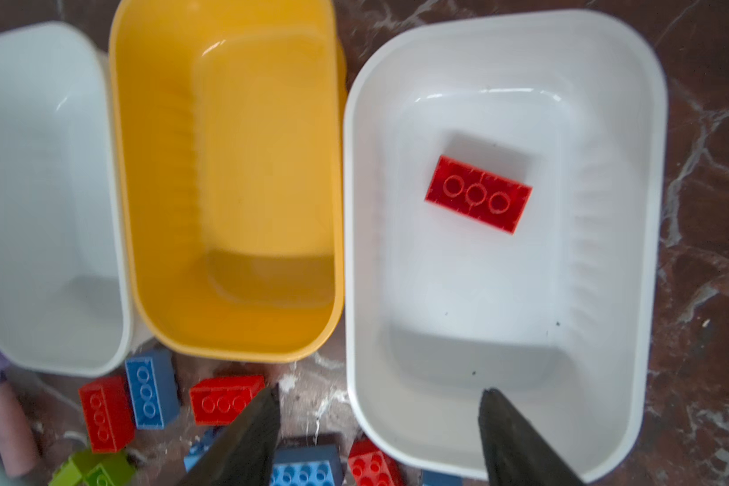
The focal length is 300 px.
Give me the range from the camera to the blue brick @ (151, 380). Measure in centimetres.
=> About 28cm.
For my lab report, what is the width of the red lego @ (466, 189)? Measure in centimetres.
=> About 3cm.
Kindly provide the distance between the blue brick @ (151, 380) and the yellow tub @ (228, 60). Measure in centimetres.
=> About 28cm.
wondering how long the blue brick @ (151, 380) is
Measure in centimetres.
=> About 7cm.
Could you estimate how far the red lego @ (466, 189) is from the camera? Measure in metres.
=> About 0.21m.
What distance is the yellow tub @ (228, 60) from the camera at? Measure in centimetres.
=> About 25cm.
